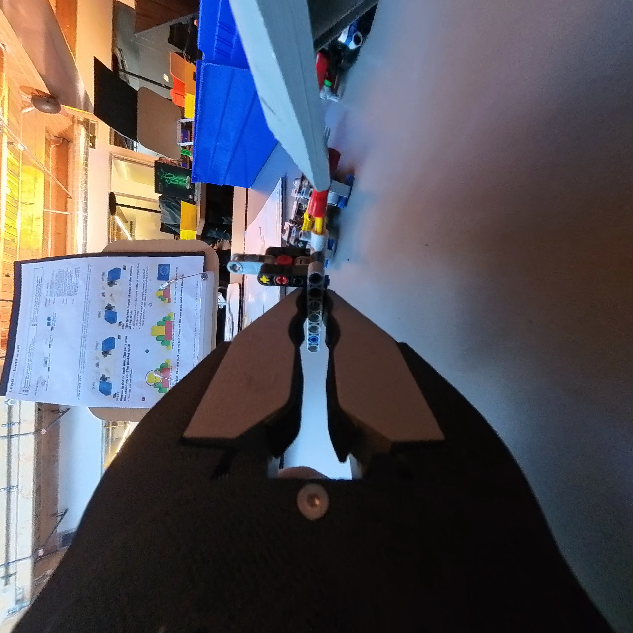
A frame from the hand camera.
Prompt: Find the depth of point (609, 510). No need to be exact. Say it as you would aloud.
Response: Eight centimetres.

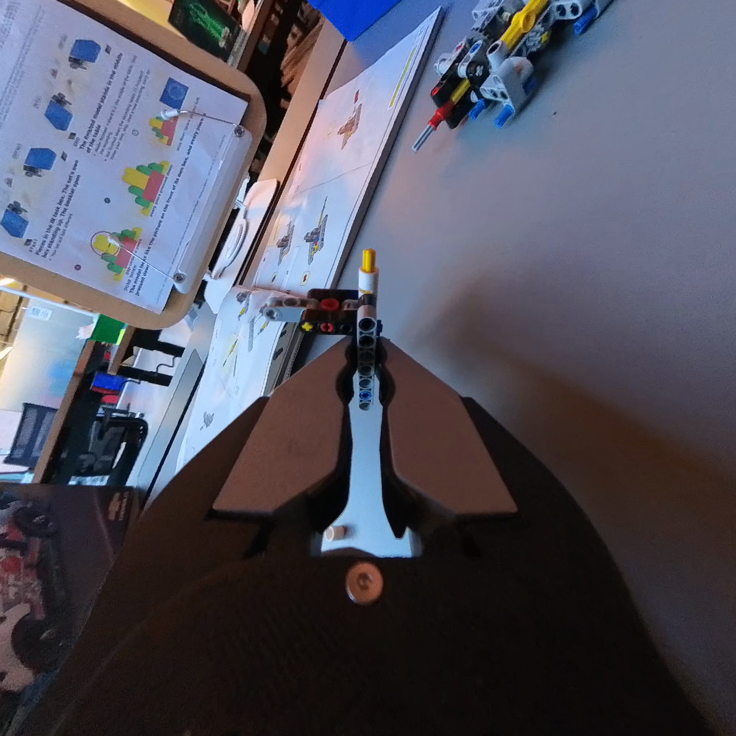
Prompt: Find the depth of point (62, 32). No need to be exact. Say it as you would aloud.
Response: Thirty-five centimetres.

